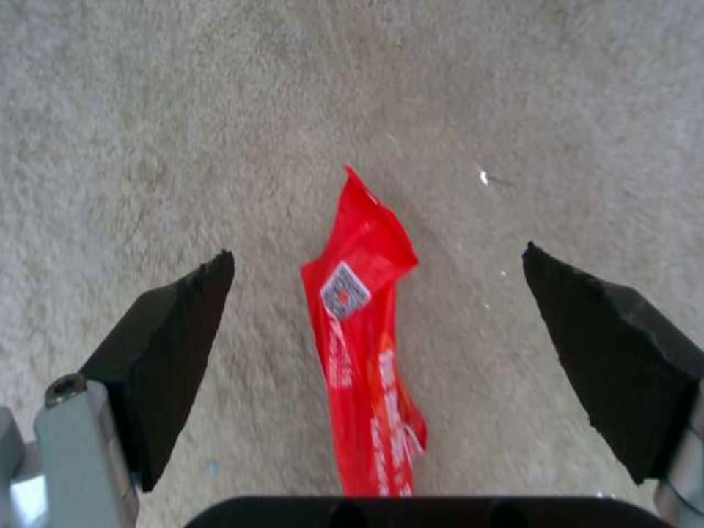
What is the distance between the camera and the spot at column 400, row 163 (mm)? about 208 millimeters
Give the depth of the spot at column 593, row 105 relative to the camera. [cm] about 20.9 centimeters
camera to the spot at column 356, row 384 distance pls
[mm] about 175 millimeters
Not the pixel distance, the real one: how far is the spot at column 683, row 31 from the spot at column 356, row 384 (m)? about 0.243 meters
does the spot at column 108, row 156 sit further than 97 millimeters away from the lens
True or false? true
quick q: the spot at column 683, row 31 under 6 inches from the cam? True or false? false
